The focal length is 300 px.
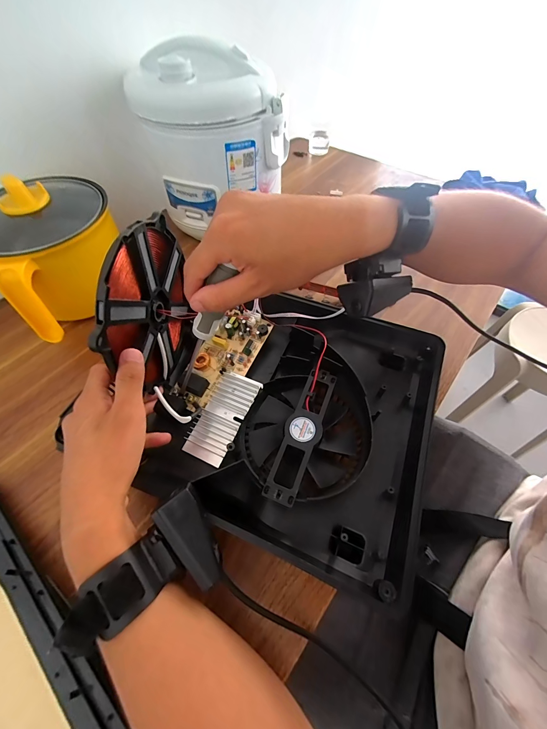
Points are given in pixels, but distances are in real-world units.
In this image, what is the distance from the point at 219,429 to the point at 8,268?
29.0cm

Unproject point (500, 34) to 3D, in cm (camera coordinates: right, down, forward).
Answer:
(35.4, -51.4, 46.1)

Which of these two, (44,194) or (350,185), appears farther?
(350,185)

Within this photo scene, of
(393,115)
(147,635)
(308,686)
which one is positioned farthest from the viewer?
(393,115)

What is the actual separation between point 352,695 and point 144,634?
12.00 inches

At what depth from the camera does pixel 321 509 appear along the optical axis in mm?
290

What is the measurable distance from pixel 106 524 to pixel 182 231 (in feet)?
1.581

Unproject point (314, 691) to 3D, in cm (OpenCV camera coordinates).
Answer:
(4.6, 37.2, 33.7)

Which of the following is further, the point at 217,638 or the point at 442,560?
the point at 442,560

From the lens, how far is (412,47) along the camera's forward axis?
0.433 meters

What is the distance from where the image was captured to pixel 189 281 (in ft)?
0.742

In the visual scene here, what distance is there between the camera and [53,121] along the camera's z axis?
0.492 metres

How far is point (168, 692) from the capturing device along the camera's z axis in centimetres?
17.1

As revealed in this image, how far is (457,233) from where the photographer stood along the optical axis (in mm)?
267

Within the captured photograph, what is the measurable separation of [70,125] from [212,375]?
0.515 m

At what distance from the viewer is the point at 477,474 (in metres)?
0.443

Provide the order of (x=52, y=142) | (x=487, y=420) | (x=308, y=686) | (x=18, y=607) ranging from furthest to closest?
1. (x=487, y=420)
2. (x=52, y=142)
3. (x=308, y=686)
4. (x=18, y=607)

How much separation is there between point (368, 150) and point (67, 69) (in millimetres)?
607

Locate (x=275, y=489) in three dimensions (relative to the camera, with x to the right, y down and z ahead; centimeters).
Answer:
(0.2, 11.2, 26.5)

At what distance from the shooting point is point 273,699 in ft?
0.636

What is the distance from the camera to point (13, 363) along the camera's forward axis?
1.316 feet

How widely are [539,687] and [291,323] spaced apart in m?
0.369

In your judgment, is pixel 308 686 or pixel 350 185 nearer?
pixel 308 686
